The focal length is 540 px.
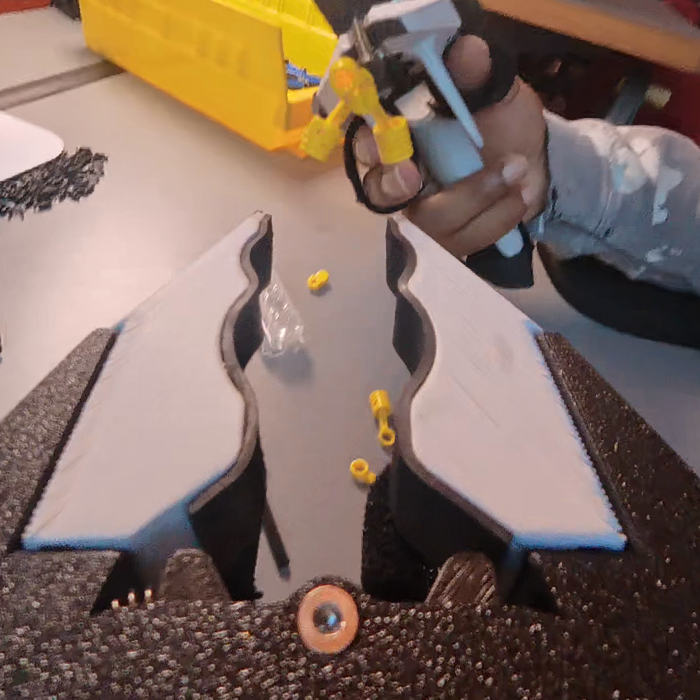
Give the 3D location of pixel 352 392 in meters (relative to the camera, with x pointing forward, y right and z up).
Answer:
(0.275, 0.001, -0.017)

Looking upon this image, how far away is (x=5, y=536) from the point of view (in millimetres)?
66

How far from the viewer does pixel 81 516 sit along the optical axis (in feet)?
0.223

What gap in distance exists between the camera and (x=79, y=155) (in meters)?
0.363

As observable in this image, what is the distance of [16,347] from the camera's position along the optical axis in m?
0.245

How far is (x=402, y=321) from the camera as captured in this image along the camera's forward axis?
4.23 inches

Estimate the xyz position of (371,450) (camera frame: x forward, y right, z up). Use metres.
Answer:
(0.253, 0.009, -0.042)

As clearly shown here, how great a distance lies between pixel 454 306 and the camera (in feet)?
0.334

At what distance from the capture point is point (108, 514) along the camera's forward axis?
68mm

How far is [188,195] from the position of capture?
0.363 metres
